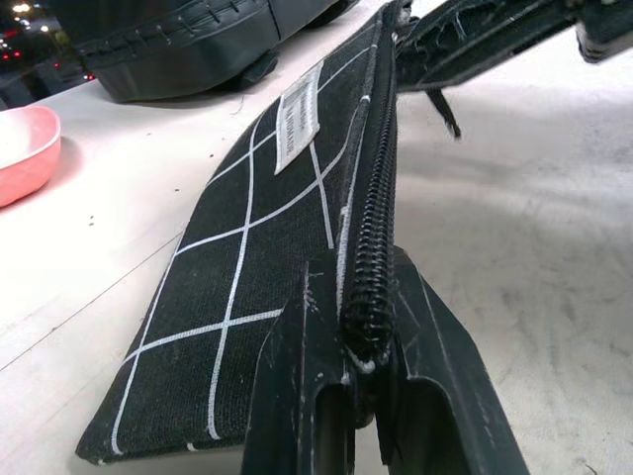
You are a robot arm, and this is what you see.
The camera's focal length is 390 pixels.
depth to the spot at (x=594, y=59)	123 millimeters.
the spot at (x=498, y=327) depth (from camera)	124 millimeters.
Euclidean distance the spot at (x=239, y=323) to the spot at (x=67, y=30)	366 millimeters.
depth to the spot at (x=443, y=148)	213 millimeters.
the spot at (x=568, y=102) camera distance	229 millimeters.
additional distance the spot at (x=67, y=30) beyond the spot at (x=480, y=177)	154 millimeters.
the spot at (x=239, y=323) z-depth	117 millimeters.
